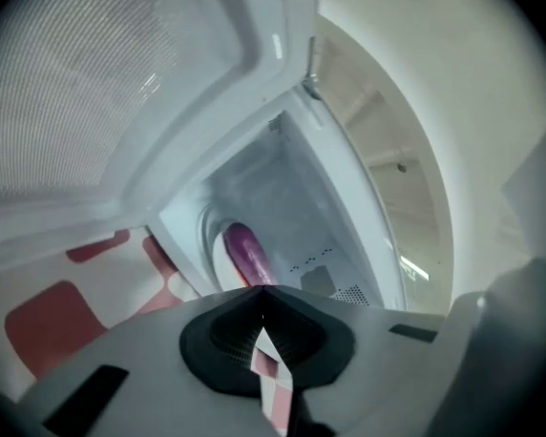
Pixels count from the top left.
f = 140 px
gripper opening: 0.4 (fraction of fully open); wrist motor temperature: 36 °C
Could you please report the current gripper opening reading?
0.4 of fully open
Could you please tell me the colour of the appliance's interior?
White
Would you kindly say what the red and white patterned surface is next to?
The open white appliance
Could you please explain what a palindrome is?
A palindrome is a word or phrase that reads the same forwards and backwards.
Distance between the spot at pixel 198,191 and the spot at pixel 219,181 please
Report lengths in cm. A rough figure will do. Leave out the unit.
8
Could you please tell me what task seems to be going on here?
Handling food in a microwave
